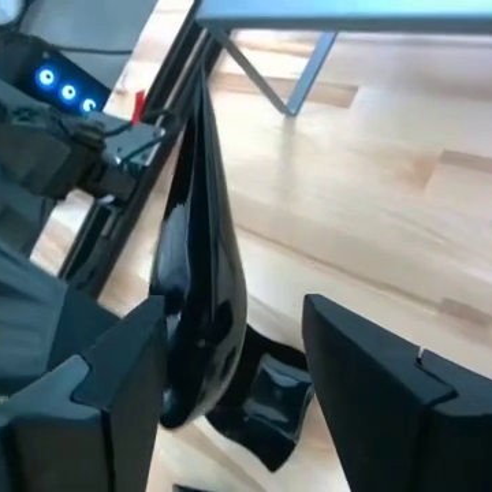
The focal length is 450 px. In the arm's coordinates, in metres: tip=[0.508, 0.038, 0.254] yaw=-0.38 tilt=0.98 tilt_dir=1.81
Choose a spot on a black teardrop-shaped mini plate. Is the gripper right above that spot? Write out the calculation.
Black teardrop-shaped mini plate: at (198, 274)
Where the gripper would land: (475, 383)
Offset right in the picture ≈ -0.010 m
Offset up in the picture ≈ 0.012 m
Picture right, in the arm's axes = (cos(yaw), sin(yaw)) = (cos(-0.38), sin(-0.38)) = (0.929, -0.371)
Picture up, in the arm's axes = (-sin(yaw), cos(yaw)) = (0.371, 0.929)
Move = offset right × picture right + offset up × picture up = -0.010 × (0.929, -0.371) + 0.012 × (0.371, 0.929) = (-0.005, 0.015) m
Goal = tip + move = (0.508, 0.038) + (-0.005, 0.015) = (0.503, 0.053) m
Length of the move = √((-0.005)² + 0.015²) = 0.016 m
Lined up (within 0.02 m)? 0.016 < 0.02, so yes
